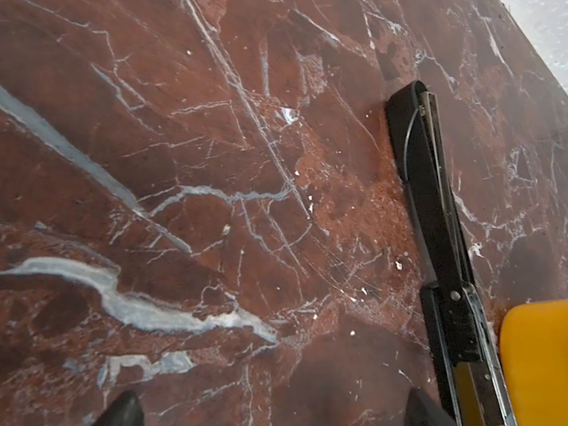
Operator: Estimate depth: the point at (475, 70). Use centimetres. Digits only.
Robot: 42.4
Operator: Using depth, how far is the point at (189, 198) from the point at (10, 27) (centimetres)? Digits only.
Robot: 9.0
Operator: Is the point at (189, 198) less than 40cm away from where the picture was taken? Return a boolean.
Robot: true
